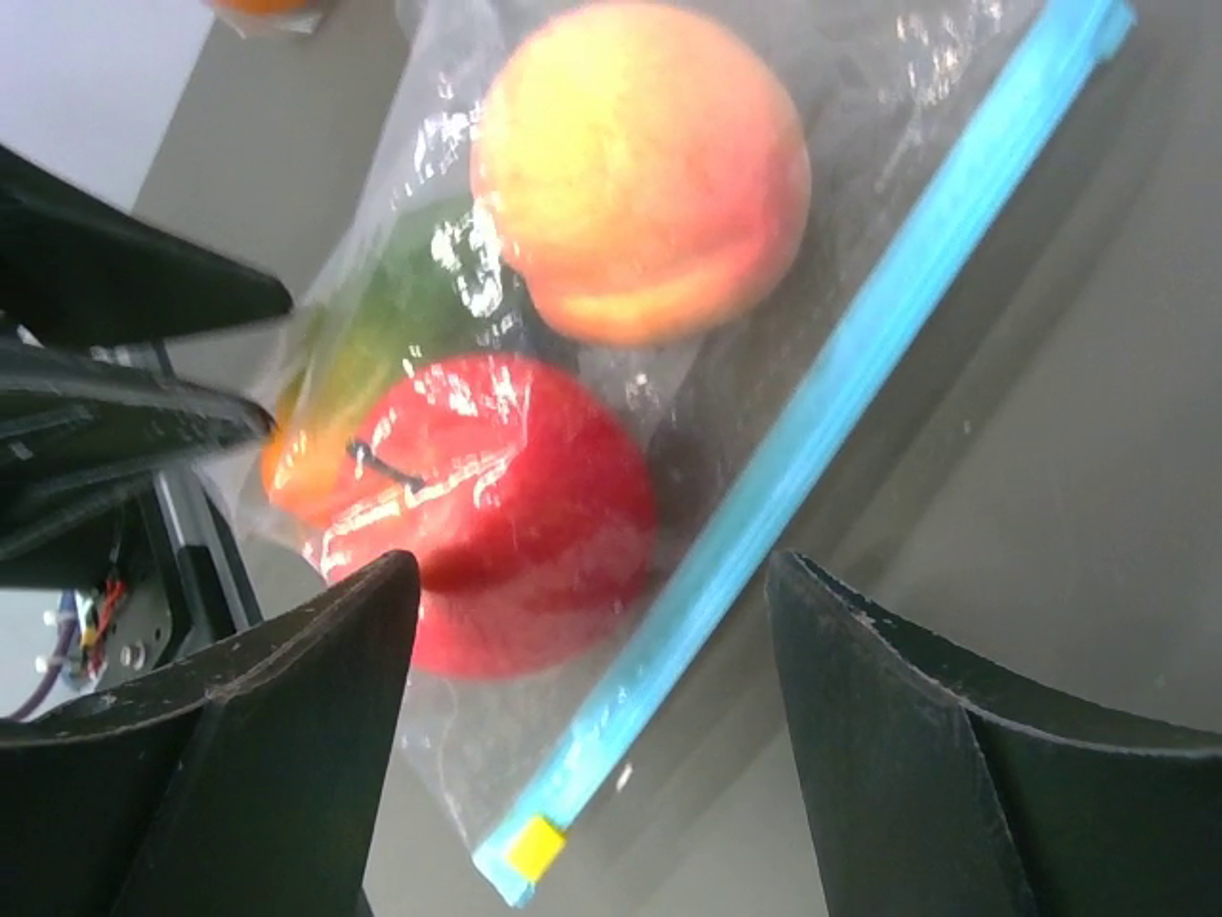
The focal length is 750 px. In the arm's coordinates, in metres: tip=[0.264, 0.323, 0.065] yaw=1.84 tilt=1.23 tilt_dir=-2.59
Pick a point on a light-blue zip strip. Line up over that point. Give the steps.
Light-blue zip strip: at (1075, 33)
Going straight down, the gripper lands at: (661, 577)
Gap right in the image: about 0.094 m
Gap up in the image: about 0.095 m
Image right, in the arm's axes = (cos(yaw), sin(yaw)) = (cos(1.84), sin(1.84)) = (-0.266, 0.964)
Image up, in the arm's axes = (-sin(yaw), cos(yaw)) = (-0.964, -0.266)
Move = gap right * image right + gap up * image up = 0.094 * (-0.266, 0.964) + 0.095 * (-0.964, -0.266) = (-0.117, 0.065) m
New position = tip + move = (0.264, 0.323) + (-0.117, 0.065) = (0.147, 0.388) m
Length of the move = sqrt((-0.117)^2 + 0.065^2) = 0.134 m
Lined up before the move (within 0.02 m)? 0.134 >= 0.02, so no
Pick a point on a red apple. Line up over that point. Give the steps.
Red apple: at (489, 469)
Going straight down, the gripper lands at: (661, 577)
Gap right in the image: about -0.021 m
Gap up in the image: about 0.021 m
Image right, in the arm's axes = (cos(yaw), sin(yaw)) = (cos(1.84), sin(1.84)) = (-0.266, 0.964)
Image up, in the arm's axes = (-sin(yaw), cos(yaw)) = (-0.964, -0.266)
Move = gap right * image right + gap up * image up = -0.021 * (-0.266, 0.964) + 0.021 * (-0.964, -0.266) = (-0.015, -0.026) m
New position = tip + move = (0.264, 0.323) + (-0.015, -0.026) = (0.249, 0.297) m
Length of the move = sqrt((-0.015)^2 + (-0.026)^2) = 0.030 m
Lined up before the move (within 0.02 m)? 0.030 >= 0.02, so no
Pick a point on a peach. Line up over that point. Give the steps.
Peach: at (642, 163)
Going straight down, the gripper lands at: (661, 577)
Gap right in the image: about 0.018 m (as if seen from straight overhead; perspective puts the point's pixel left of the landing spot)
Gap up in the image: about 0.080 m
Image right, in the arm's axes = (cos(yaw), sin(yaw)) = (cos(1.84), sin(1.84)) = (-0.266, 0.964)
Image up, in the arm's axes = (-sin(yaw), cos(yaw)) = (-0.964, -0.266)
Move = gap right * image right + gap up * image up = 0.018 * (-0.266, 0.964) + 0.080 * (-0.964, -0.266) = (-0.082, -0.004) m
New position = tip + move = (0.264, 0.323) + (-0.082, -0.004) = (0.182, 0.319) m
Length of the move = sqrt((-0.082)^2 + (-0.004)^2) = 0.082 m
Lined up before the move (within 0.02 m)? 0.082 >= 0.02, so no
